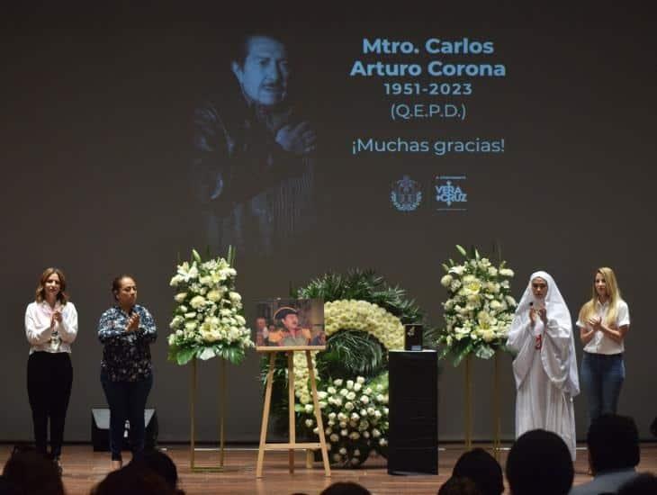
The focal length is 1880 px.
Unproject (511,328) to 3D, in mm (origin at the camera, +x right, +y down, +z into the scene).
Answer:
(1366, 601, 14037)

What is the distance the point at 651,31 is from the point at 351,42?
105 inches

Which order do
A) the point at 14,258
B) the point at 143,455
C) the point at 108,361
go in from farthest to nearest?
the point at 14,258 > the point at 108,361 > the point at 143,455

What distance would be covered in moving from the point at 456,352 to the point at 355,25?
142 inches

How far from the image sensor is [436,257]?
16.5 metres

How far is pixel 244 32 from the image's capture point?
16.4 metres

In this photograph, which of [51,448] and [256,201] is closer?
[51,448]

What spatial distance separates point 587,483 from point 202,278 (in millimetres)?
7603

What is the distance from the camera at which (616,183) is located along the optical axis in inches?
656

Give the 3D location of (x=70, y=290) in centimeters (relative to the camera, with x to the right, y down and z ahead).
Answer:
(-224, 37, 1637)

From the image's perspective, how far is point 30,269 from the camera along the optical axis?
16.4m

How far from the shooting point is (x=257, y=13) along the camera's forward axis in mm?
16446

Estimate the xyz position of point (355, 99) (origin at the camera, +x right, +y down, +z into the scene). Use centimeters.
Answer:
(24, -129, 1645)

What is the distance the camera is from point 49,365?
13.1 metres

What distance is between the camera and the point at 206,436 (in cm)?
1645

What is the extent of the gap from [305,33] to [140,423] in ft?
15.5

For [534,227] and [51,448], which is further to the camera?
[534,227]

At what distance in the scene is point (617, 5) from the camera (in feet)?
54.6

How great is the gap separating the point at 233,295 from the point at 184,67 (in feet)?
10.9

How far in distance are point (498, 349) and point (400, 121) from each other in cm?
296

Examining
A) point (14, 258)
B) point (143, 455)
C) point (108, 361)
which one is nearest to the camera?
point (143, 455)

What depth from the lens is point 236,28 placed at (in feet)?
53.9

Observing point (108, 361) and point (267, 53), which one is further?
point (267, 53)
